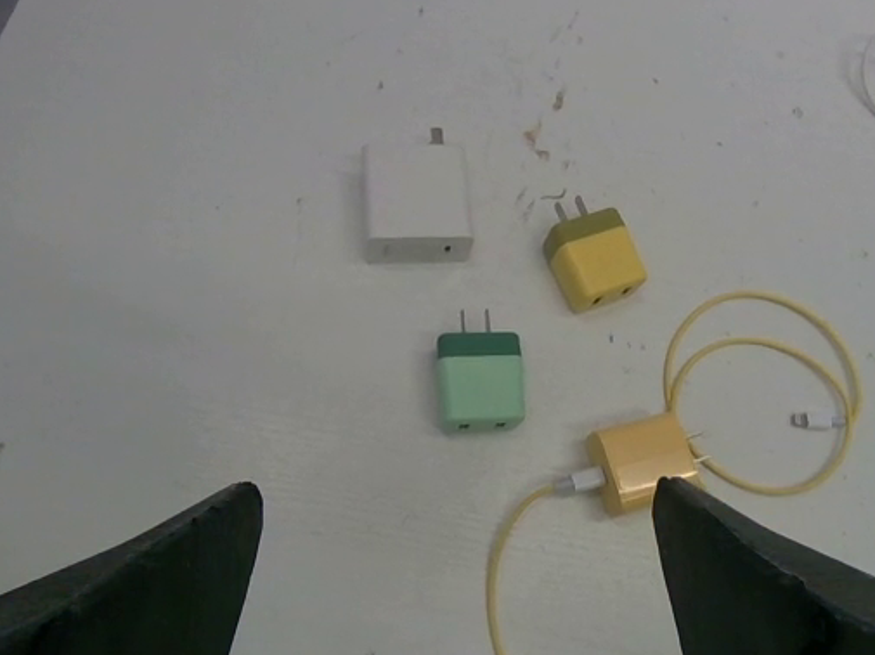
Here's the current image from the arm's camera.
Looking at the picture, what's the actual width of the white plug at (418, 194)? Use cm. Leave out the unit. 5.2
Not the pixel distance, the real one: how far is the white plug at (418, 194) from the teal plug at (479, 364)? Use cm. Leave out the unit. 9.7
How far back from the lens is the teal plug at (479, 364)? Use cm. Leave out the unit. 32.2
